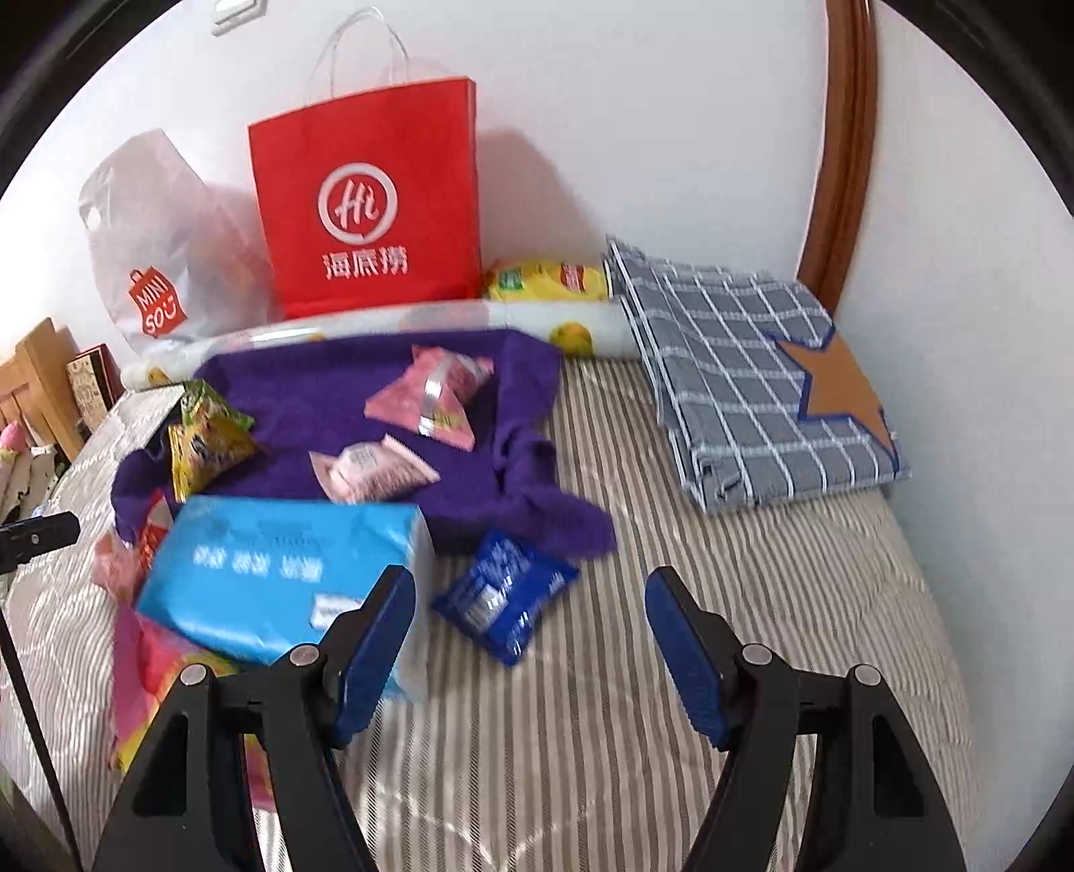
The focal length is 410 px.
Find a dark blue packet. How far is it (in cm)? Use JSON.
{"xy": [504, 594], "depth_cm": 20.2}
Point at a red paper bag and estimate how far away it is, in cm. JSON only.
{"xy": [370, 208], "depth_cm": 31.7}
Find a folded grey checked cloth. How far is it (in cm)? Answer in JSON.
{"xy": [752, 376], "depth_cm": 32.3}
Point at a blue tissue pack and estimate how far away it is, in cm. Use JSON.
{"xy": [282, 571], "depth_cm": 15.5}
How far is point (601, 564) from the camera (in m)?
0.236
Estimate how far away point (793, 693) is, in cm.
5.4
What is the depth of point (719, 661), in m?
0.066
